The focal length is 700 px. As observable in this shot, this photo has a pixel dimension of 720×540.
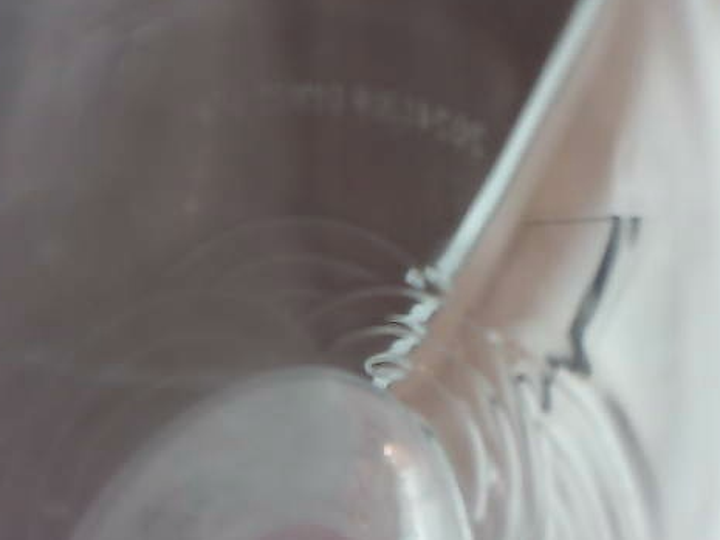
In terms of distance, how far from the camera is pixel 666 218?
362 mm

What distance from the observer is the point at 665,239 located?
353 millimetres

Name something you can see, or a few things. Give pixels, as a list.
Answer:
- blurred bottle [287,526]

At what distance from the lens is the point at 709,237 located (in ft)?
1.09

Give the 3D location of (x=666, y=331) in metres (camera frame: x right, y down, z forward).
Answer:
(0.138, 0.028, 0.318)

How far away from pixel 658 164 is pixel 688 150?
17 millimetres

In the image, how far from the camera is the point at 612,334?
339 mm

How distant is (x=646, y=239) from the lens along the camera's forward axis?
0.36m

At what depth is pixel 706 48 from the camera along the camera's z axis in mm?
421

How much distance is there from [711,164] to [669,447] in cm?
15.7

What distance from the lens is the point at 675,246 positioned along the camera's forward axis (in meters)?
0.34

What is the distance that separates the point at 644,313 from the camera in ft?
1.09

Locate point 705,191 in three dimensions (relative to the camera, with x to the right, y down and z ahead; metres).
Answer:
(0.172, -0.039, 0.353)
